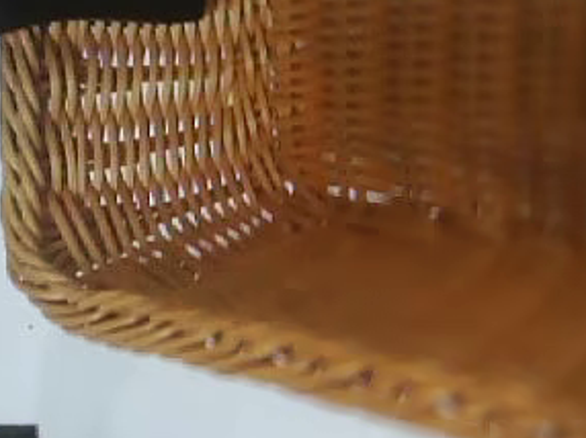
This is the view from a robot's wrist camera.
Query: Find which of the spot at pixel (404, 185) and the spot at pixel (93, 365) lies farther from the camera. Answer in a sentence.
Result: The spot at pixel (93, 365) is deeper.
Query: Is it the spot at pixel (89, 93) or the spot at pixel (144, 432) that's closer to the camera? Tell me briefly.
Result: Going with the spot at pixel (89, 93).
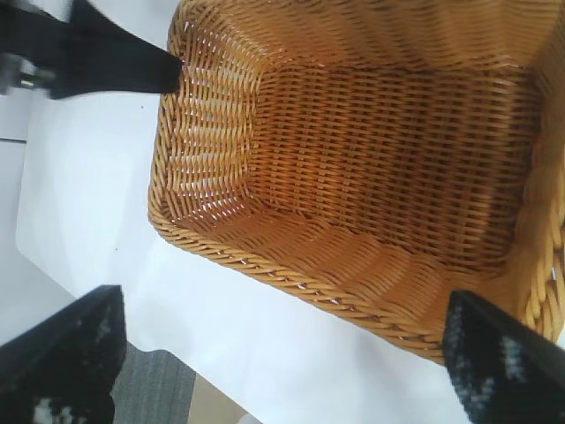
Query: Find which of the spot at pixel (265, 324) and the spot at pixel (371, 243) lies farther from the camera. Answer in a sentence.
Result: The spot at pixel (265, 324) is deeper.
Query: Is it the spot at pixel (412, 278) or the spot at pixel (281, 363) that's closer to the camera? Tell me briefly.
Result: Going with the spot at pixel (412, 278).
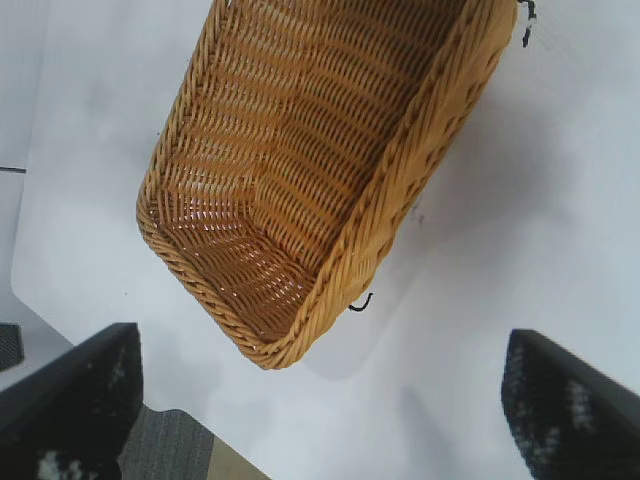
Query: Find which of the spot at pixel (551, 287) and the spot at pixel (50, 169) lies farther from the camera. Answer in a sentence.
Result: The spot at pixel (50, 169) is deeper.
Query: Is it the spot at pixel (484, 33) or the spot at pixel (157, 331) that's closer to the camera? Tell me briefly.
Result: Going with the spot at pixel (484, 33).
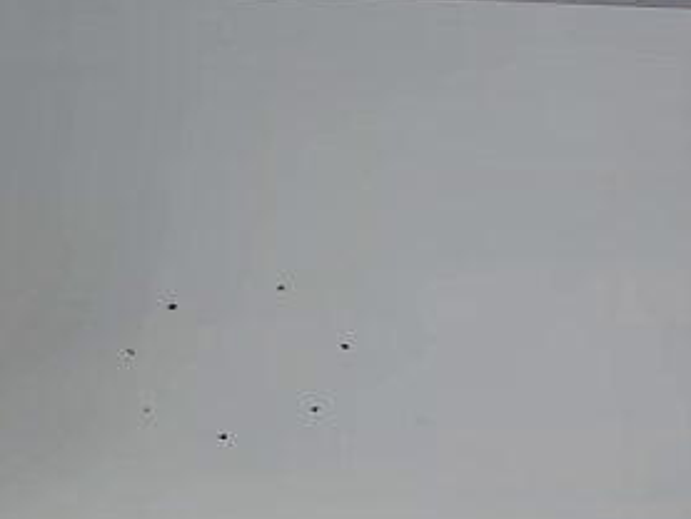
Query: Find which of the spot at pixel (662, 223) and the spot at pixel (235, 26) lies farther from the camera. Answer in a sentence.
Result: The spot at pixel (235, 26) is deeper.
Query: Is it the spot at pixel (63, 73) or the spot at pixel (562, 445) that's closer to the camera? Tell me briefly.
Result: Going with the spot at pixel (562, 445).
